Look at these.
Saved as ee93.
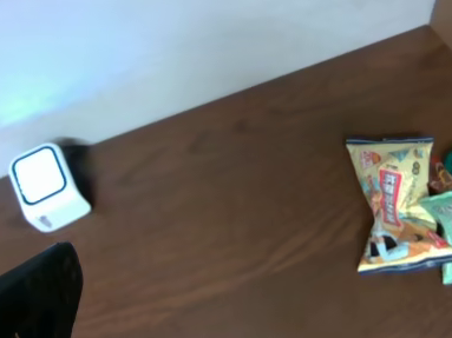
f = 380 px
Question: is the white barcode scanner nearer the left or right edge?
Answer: left

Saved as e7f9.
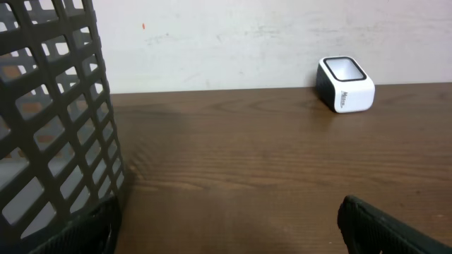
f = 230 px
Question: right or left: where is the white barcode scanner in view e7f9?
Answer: right

